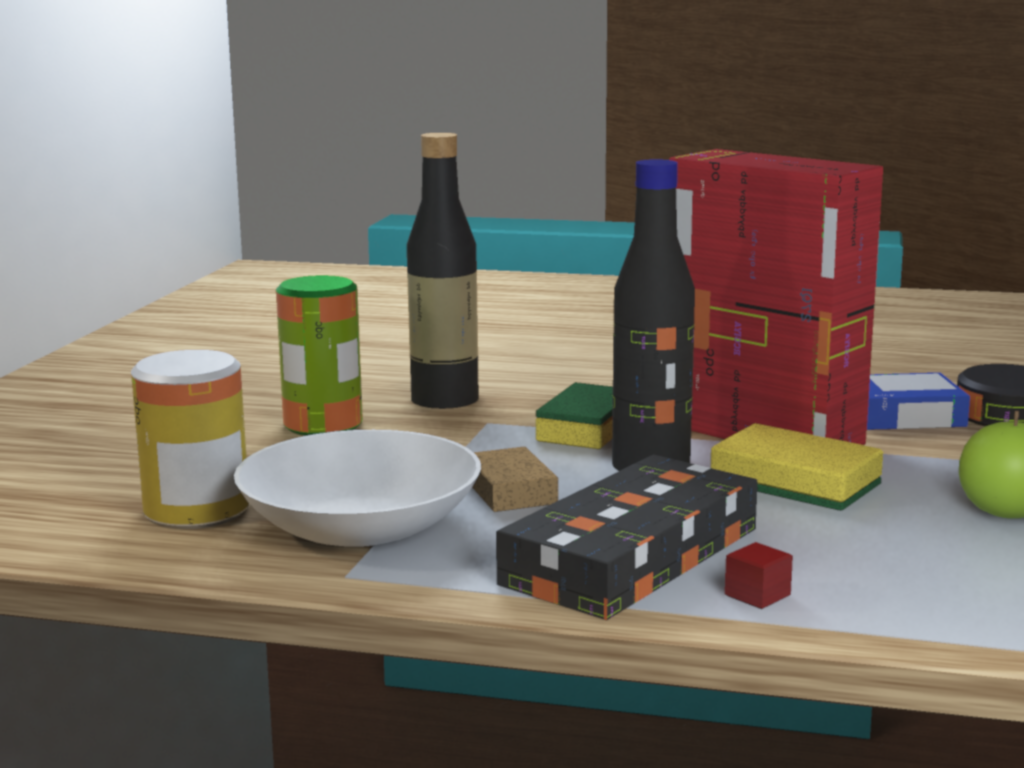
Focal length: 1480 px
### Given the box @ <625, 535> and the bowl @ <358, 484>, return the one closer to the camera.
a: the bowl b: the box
b

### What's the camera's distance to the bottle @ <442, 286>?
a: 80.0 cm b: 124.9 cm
b

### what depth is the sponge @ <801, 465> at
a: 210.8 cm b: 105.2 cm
b

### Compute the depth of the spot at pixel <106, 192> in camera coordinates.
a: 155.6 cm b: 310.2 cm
a

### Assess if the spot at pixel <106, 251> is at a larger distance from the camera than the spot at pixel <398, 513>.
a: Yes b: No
a

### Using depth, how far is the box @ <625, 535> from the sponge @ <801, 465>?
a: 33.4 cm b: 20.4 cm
b

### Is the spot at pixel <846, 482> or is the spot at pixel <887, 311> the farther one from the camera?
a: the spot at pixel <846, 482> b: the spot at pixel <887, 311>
b

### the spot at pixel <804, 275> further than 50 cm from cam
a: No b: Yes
b

